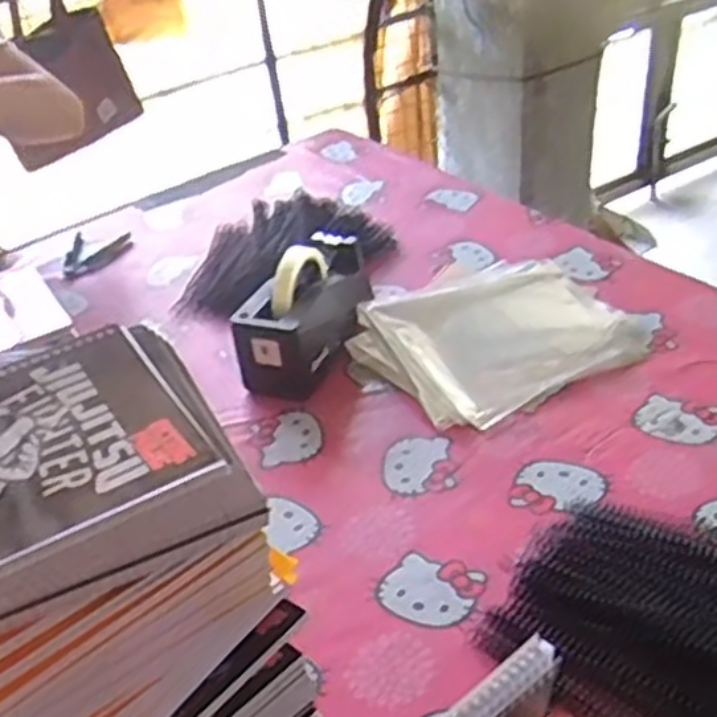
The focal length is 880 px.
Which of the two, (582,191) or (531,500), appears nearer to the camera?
(531,500)

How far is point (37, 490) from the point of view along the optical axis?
424 millimetres

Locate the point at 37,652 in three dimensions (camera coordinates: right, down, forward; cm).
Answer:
(-15.7, 14.4, 42.8)

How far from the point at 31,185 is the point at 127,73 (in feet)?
0.997

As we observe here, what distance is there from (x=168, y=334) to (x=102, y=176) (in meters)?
0.950

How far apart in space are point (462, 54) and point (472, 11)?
0.433 feet

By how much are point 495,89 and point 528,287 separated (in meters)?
1.398

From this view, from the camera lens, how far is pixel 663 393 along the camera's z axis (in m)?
0.888

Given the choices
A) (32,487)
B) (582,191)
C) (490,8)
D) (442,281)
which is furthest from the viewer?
(582,191)

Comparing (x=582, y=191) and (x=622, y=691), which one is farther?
(x=582, y=191)

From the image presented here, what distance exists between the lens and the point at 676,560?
67.2 centimetres

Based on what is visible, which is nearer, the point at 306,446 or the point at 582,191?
the point at 306,446

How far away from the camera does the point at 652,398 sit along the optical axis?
87.4cm

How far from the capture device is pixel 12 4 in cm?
169.4

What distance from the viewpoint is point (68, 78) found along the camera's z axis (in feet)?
5.964

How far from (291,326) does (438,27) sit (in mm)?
1715

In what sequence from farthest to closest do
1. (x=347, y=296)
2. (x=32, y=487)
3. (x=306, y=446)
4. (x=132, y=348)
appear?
(x=347, y=296), (x=306, y=446), (x=132, y=348), (x=32, y=487)

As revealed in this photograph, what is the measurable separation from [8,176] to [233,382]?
105.7 centimetres

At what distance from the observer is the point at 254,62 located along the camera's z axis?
207.3 centimetres

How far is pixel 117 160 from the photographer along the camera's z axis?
193.6cm

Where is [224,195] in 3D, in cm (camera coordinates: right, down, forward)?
(-20.0, -24.2, 135.2)

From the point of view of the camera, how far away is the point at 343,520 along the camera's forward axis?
31.02 inches

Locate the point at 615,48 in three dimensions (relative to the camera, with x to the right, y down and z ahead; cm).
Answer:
(76.5, -91.6, 268.2)
